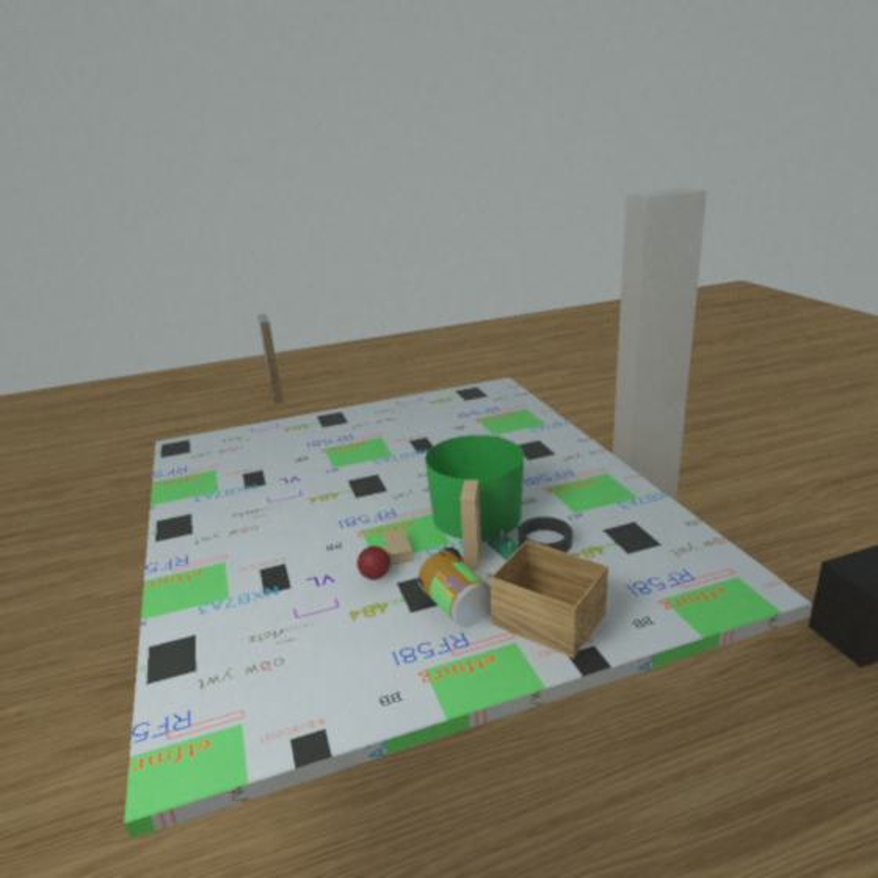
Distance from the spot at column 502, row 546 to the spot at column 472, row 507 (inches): 5.4
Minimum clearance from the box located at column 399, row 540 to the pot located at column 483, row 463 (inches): 2.6
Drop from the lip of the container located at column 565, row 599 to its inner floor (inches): 3.3
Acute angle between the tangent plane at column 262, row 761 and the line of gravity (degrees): 90
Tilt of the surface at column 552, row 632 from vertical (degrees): 0
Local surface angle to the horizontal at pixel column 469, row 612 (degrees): 90
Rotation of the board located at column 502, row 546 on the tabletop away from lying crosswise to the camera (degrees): 63
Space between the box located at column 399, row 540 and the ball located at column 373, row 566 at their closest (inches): 0.4
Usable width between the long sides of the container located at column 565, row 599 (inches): 4.2
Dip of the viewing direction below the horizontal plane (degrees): 25
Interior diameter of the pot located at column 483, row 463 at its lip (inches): 7.0
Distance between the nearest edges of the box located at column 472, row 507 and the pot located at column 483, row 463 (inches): 0.8
